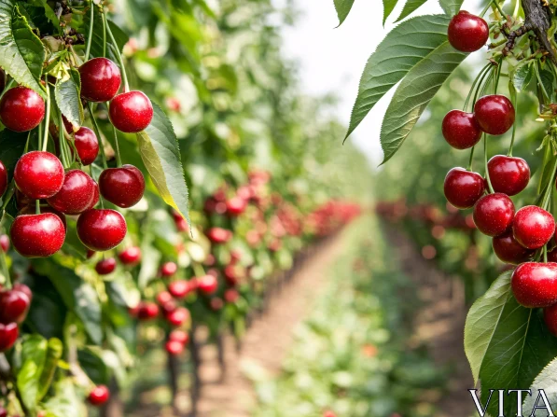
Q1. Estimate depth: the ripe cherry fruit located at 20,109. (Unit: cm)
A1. roughly 32.2 centimetres

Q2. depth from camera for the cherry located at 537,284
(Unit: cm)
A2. roughly 33.7 centimetres

